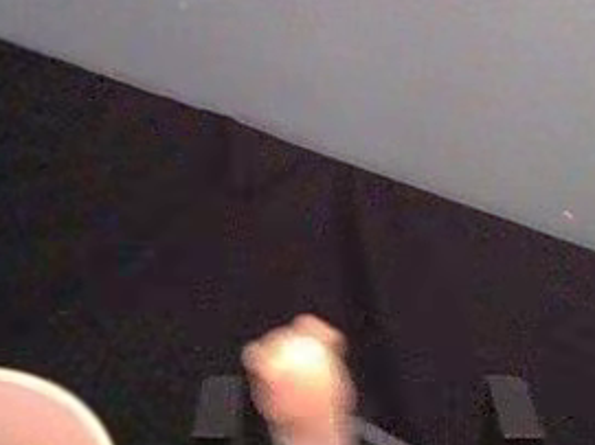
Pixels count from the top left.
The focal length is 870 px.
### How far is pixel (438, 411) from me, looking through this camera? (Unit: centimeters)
~38.4 cm.

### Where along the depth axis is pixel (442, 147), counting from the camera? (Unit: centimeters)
~51.4 cm.

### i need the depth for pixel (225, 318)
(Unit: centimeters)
~43.9 cm.

